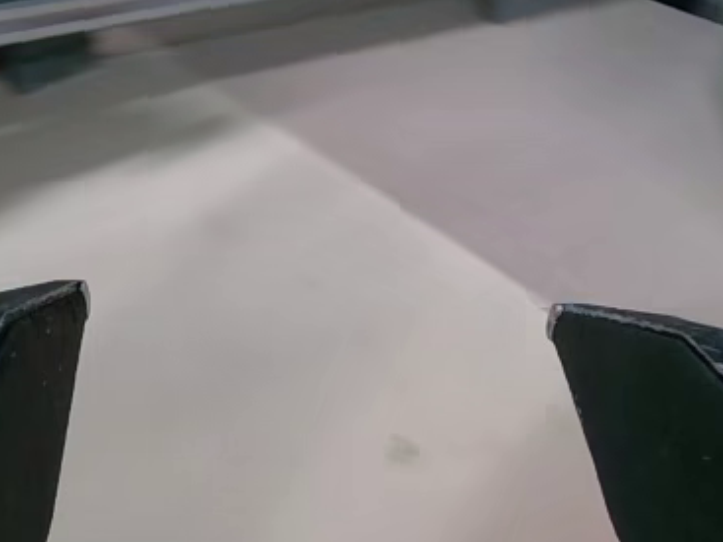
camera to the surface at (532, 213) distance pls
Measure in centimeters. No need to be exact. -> 41 centimeters
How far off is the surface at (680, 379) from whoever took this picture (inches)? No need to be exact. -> 3 inches
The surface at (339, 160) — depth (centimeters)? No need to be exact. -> 43 centimeters
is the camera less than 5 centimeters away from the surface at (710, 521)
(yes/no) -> no
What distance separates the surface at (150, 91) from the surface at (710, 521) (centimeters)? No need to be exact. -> 44 centimeters
